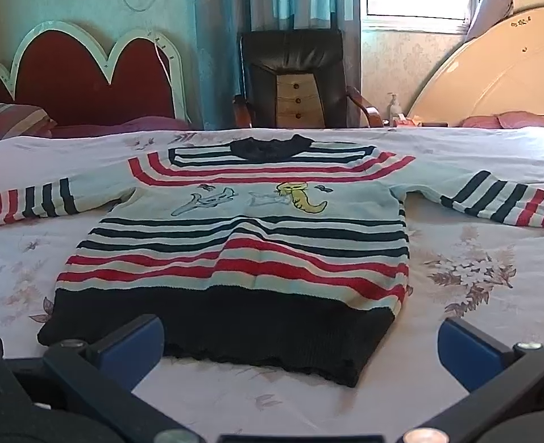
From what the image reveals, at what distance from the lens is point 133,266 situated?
48.0cm

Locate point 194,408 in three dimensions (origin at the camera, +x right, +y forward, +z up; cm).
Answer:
(-6.3, 30.8, -14.7)

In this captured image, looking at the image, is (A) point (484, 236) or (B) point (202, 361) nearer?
(B) point (202, 361)

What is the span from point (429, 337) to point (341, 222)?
20.9 centimetres

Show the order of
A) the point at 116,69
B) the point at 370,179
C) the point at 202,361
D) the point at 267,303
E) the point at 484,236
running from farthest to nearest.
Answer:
1. the point at 116,69
2. the point at 370,179
3. the point at 484,236
4. the point at 267,303
5. the point at 202,361

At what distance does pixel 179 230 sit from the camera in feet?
1.80

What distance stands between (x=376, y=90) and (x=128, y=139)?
140.3cm

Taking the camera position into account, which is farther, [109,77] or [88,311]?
[109,77]

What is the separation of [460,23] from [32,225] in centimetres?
196.7

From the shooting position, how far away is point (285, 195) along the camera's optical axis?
24.45 inches

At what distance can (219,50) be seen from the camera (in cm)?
181.6

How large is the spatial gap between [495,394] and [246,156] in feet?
2.33

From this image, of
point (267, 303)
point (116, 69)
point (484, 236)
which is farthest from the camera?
point (116, 69)

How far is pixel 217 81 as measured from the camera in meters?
1.88

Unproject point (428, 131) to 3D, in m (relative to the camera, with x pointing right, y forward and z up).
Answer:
(0.325, 0.825, 0.188)

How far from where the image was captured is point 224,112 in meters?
1.95

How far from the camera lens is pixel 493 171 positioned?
651 millimetres

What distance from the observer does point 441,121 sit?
1919 mm

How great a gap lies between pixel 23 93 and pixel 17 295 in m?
2.04

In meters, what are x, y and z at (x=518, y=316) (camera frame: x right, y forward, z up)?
(0.242, 0.359, -0.095)

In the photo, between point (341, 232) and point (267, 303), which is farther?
point (341, 232)

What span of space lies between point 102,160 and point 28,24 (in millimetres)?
1767

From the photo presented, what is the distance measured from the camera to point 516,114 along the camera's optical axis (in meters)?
1.81
